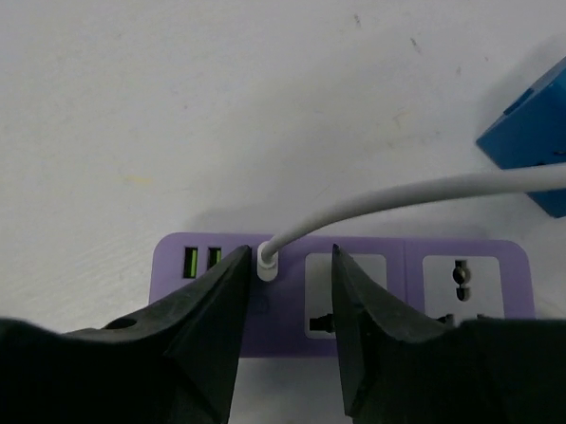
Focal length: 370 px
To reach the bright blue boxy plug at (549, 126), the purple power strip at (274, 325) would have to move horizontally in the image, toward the right.
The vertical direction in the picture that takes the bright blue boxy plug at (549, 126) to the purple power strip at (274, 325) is down.
